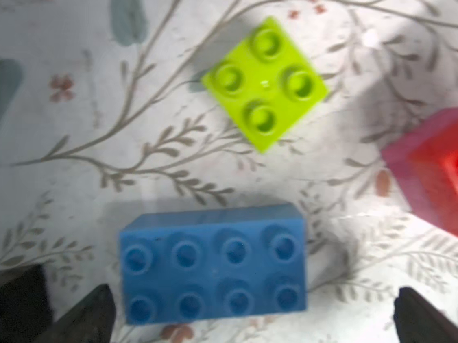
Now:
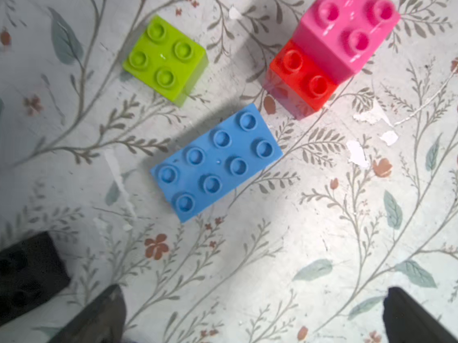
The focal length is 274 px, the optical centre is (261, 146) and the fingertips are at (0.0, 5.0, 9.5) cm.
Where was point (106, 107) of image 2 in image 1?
[160, 120]
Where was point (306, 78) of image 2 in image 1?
out of view
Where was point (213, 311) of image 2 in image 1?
out of view
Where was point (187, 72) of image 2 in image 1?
[294, 117]
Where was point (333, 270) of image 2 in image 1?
out of view
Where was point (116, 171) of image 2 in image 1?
[150, 212]
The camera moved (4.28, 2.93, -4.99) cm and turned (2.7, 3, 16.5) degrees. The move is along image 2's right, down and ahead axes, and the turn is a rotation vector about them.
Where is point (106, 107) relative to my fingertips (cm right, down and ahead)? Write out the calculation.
Match in image 1: (160, 120)
Lens distortion: small
Corrected for the turn = (160, 120) rotated by (-2.7, -3, -16.5) degrees = (142, 165)
Disparity in y = 165 - 107 = 58 px
Pixels from centre = 165 - 146 = 19 px
Depth = (focal length * move down - pixels from centre * move ahead) / disparity = (274 * 2.93 - 19 * (-4.99)) / 58 = (802.82 - (-94.81)) / 58 = 897.63 / 58 = 15.5 cm
Right of the camera = (x - centre x) * depth / focal length = (106 - 261) * 15.5 / 274 = -8.8 cm
Down from the camera = (y - centre y) * depth / focal length = (107 - 146) * 15.5 / 274 = -2.2 cm
Offset = (right, down, depth) - fingertips = (-8.8, -2.2, 15.5) - (0.0, 5.0, 9.5) = (-8.8, -7.2, 6.0) cm
Would closing now pinch that exact spot? no
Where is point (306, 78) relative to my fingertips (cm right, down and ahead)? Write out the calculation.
Match in image 1: out of view, so can't triangulate
Depth ≈ 13.1 cm
Right of the camera ≈ 2.2 cm
Down from the camera ≈ -3.0 cm
Offset = (right, down, depth) - fingertips = (2.2, -3.0, 13.1) - (0.0, 5.0, 9.5) = (2.2, -8.0, 3.6) cm
Would closing now pinch that exact spot? no
